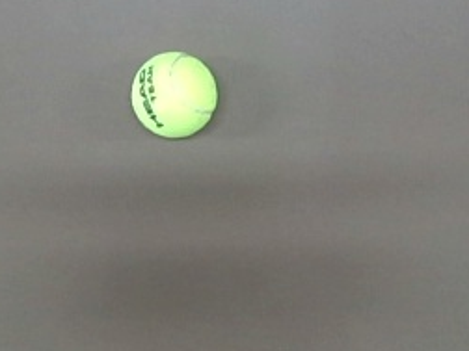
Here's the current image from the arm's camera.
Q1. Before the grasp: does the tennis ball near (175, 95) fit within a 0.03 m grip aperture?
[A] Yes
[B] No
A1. B

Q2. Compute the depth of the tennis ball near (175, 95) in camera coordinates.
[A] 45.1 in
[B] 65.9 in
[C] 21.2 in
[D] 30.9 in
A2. C

